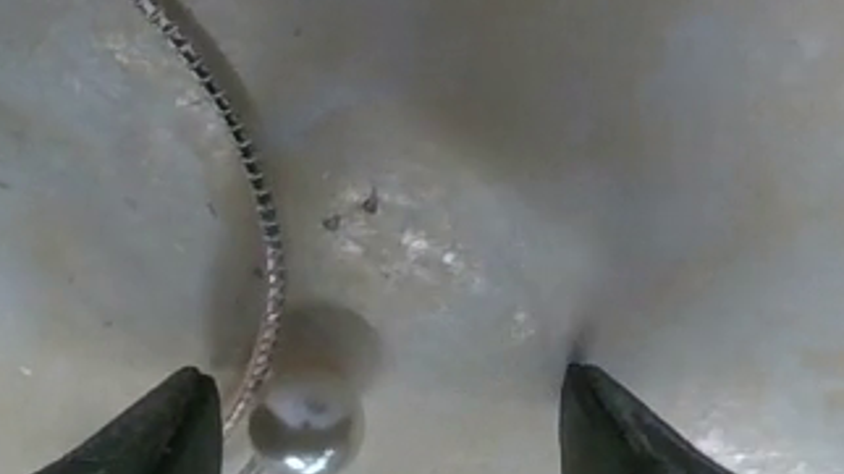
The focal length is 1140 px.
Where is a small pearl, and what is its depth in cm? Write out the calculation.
Pixel: (307, 420)
Edge pixels: (250, 424), (360, 424)
Size in the image = 360 − 250 = 110 px
Actual size ≈ 1.6 cm
Distance from the camera = focal length × actual size ÷ size in the image = 1140 × 1.6 ÷ 110 = 16.6 cm
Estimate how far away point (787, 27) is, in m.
0.119
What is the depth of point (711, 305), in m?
0.141
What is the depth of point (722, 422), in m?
0.152
